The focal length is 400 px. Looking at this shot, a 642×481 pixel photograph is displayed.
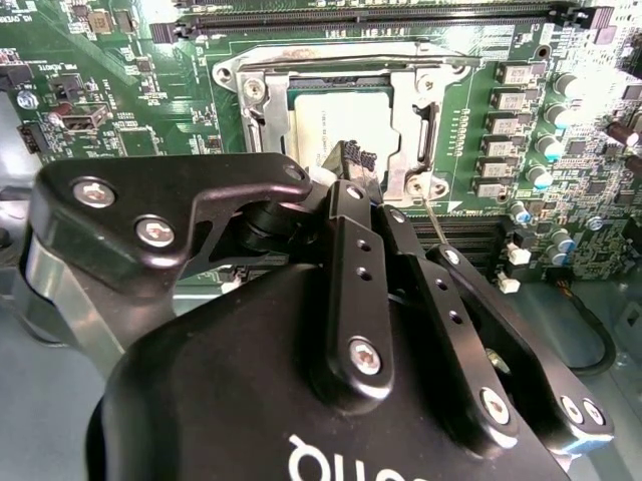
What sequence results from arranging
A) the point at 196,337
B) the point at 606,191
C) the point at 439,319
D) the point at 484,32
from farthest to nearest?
the point at 606,191 → the point at 484,32 → the point at 439,319 → the point at 196,337

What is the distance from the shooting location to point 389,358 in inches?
2.89

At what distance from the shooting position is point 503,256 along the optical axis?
203mm

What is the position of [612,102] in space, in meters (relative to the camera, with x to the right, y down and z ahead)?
(0.125, -0.058, 0.168)

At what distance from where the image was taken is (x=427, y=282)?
10.2 centimetres

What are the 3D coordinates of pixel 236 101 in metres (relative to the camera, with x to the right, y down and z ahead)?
(-0.036, -0.060, 0.172)

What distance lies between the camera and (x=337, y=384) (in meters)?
0.066

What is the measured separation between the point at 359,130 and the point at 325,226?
7.0cm

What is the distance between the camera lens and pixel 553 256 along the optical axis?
210 mm

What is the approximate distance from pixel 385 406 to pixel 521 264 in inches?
6.25

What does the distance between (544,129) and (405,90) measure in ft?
0.225

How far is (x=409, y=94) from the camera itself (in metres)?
0.160

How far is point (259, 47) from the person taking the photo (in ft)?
0.515

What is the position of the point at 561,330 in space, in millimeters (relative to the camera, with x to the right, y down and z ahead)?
(127, 48, 206)

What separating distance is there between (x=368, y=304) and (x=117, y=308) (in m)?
0.049

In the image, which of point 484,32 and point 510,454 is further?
point 484,32

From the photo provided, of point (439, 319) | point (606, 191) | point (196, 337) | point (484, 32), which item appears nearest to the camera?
point (196, 337)

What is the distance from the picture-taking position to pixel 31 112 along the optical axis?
177mm

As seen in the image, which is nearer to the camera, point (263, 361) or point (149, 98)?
point (263, 361)

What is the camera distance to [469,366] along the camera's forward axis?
81mm

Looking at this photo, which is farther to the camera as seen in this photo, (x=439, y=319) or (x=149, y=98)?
(x=149, y=98)

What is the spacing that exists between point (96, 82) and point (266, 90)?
0.073 meters

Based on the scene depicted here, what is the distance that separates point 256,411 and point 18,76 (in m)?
0.184
